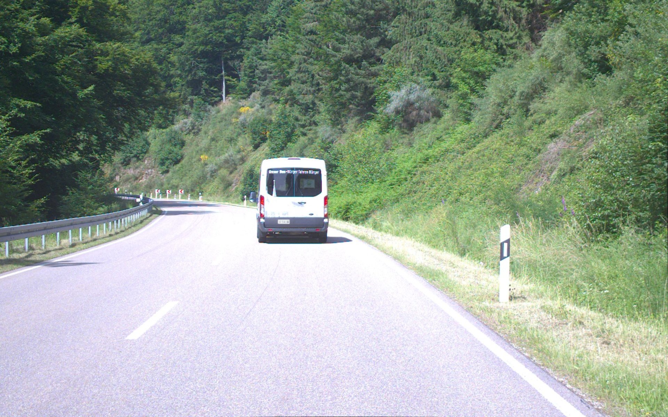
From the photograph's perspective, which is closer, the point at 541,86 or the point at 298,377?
the point at 298,377

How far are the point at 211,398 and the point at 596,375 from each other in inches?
124

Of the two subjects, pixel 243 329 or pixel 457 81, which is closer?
pixel 243 329

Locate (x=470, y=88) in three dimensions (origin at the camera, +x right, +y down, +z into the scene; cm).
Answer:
(726, -605, 6252)

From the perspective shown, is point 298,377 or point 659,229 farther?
point 659,229

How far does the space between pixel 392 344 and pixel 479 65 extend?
5282cm

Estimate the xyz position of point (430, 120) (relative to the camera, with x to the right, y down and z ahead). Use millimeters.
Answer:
(6406, -5452, 77439)

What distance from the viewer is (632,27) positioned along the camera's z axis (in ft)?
127

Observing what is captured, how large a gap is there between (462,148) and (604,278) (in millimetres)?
38029

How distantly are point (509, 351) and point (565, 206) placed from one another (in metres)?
16.8

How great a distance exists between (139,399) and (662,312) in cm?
865

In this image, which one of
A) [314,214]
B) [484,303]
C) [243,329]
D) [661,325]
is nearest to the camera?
[243,329]

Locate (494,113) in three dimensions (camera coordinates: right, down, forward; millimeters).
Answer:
(7304, -4050, 53644)

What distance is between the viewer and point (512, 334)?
12.9 meters

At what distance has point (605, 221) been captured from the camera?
22693 millimetres

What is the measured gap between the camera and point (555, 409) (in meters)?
8.39

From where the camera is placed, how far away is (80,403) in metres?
8.55

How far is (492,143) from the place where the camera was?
4959 cm

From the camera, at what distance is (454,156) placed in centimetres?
5686

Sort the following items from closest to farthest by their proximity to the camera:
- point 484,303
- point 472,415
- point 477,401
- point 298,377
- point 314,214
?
point 472,415
point 477,401
point 298,377
point 484,303
point 314,214

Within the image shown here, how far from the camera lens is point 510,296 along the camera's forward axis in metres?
16.2

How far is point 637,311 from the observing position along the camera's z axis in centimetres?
1557

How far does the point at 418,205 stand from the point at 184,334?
1425 inches
